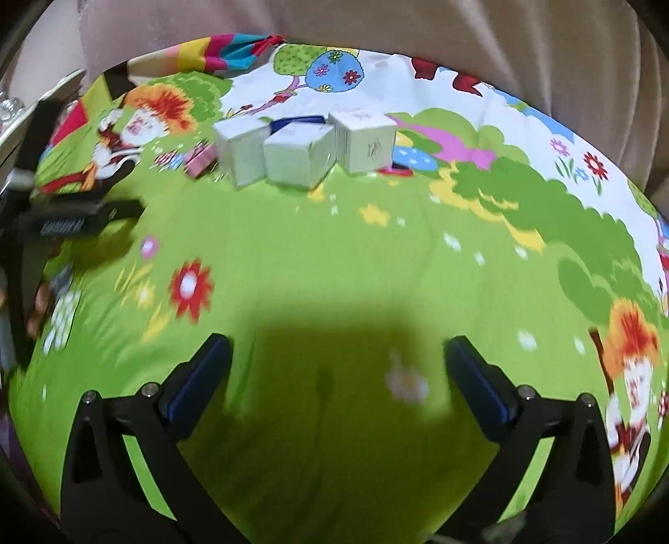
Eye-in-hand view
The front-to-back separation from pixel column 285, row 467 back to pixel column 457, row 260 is 6.3 centimeters.
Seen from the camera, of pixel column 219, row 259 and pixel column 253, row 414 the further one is pixel column 219, row 259.
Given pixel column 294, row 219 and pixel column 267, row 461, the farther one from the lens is pixel column 294, row 219.
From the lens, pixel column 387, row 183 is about 18.6 centimeters away.
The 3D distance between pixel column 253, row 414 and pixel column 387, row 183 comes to 17.2 centimeters.
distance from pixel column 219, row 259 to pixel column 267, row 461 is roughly 11.3 centimeters
